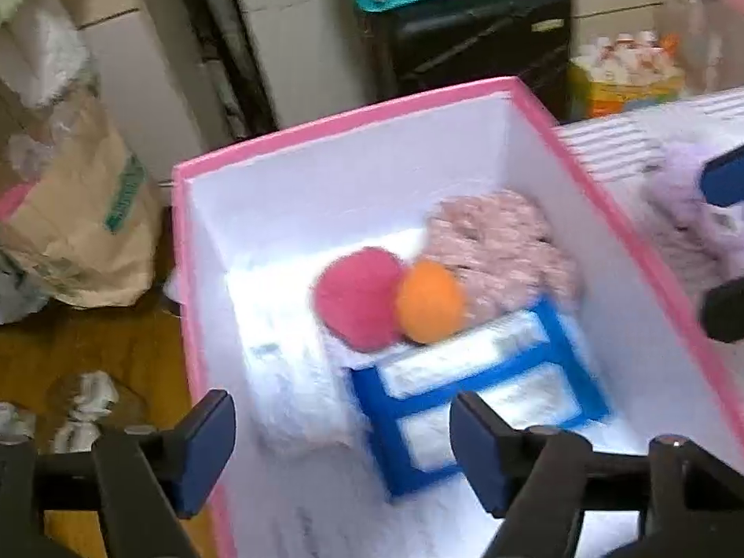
Query: Which object lies further away from the lens, the black suitcase or the purple plush?
Result: the black suitcase
Query: Which one is less deep in the scene, the paper bag or the orange ball?
Result: the orange ball
Query: How far apart are the pink pompom at pixel column 358, row 300 and the floral pink cloth at pixel column 503, row 245 in real space, point to point?
Result: about 9.3 cm
Query: How far away does the pink box sit from the point where this was shot?
Result: about 32.6 cm
Query: What's the depth to the floral pink cloth?
Result: about 34.0 cm
